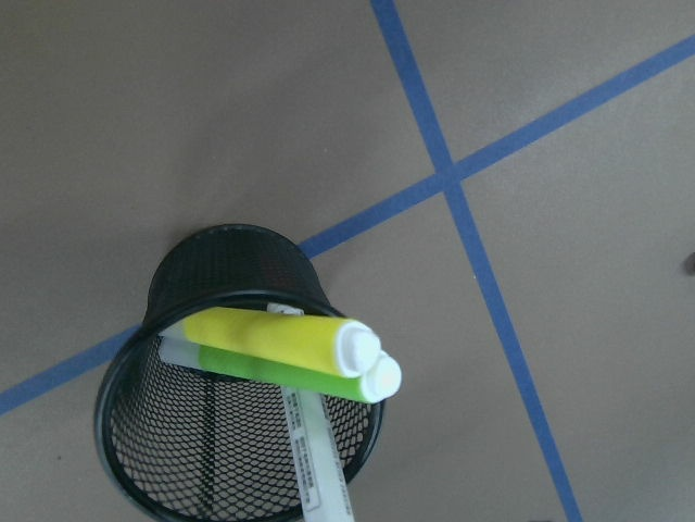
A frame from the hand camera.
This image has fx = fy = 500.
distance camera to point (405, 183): 24.9 centimetres
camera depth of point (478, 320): 28.4 centimetres
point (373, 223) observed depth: 25.2 centimetres
